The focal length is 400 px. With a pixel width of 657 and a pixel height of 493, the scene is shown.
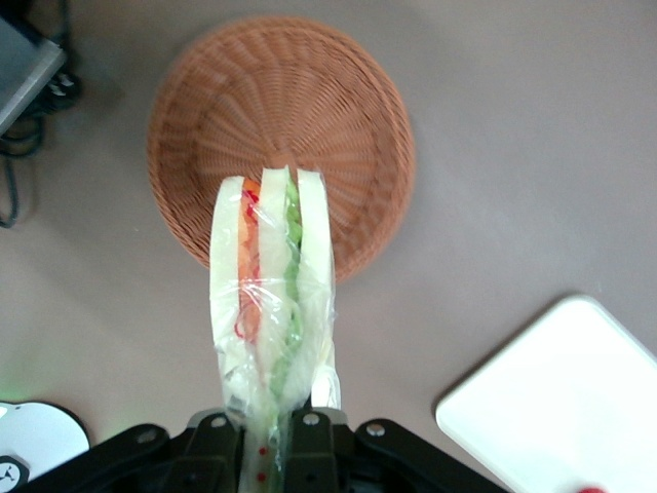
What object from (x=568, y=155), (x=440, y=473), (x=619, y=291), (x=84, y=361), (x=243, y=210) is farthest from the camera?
(x=84, y=361)

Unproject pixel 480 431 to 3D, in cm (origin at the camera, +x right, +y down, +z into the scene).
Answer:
(21.4, 25.7, 56.6)

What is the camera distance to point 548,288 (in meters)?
0.501

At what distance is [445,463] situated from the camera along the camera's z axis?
95 mm

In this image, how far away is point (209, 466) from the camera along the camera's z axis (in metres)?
0.089

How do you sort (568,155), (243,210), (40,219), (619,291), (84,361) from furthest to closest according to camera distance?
(84,361) > (40,219) > (619,291) > (568,155) > (243,210)

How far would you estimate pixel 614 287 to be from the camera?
493 millimetres

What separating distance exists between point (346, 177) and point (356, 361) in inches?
10.04

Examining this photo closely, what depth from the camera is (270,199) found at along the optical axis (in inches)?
6.50

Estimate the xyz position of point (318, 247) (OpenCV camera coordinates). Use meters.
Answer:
(-0.005, -0.002, 0.153)

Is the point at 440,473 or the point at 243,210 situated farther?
the point at 243,210

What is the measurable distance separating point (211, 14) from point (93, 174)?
0.247 meters

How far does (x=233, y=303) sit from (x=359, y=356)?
1.440 ft

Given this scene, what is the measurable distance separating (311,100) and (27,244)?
441 mm

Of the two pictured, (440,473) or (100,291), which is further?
(100,291)

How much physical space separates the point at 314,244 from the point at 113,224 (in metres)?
0.470

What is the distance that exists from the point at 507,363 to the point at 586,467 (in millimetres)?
209

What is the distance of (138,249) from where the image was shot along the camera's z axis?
21.02 inches

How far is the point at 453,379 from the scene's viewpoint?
1.803 ft

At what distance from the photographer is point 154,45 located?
458 mm

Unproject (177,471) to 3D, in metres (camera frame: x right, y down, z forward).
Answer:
(-0.034, 0.048, 0.087)

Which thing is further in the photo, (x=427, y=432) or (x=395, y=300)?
(x=427, y=432)

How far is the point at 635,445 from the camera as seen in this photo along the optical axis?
55.1 cm
